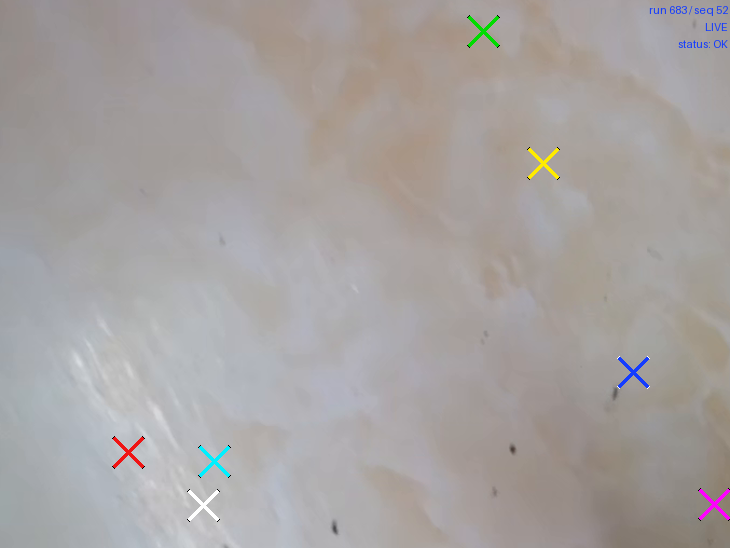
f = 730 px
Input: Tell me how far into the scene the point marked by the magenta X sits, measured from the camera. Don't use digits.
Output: fourteen centimetres
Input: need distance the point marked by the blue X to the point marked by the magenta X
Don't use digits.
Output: three centimetres
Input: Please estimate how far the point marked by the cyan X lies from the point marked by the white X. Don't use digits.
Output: one centimetre
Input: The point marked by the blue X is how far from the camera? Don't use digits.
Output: fourteen centimetres
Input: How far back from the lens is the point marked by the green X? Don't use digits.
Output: sixteen centimetres
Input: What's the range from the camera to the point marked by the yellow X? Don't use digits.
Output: fifteen centimetres
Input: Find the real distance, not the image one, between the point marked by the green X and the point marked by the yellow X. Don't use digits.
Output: three centimetres
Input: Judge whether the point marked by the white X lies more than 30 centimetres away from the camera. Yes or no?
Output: no
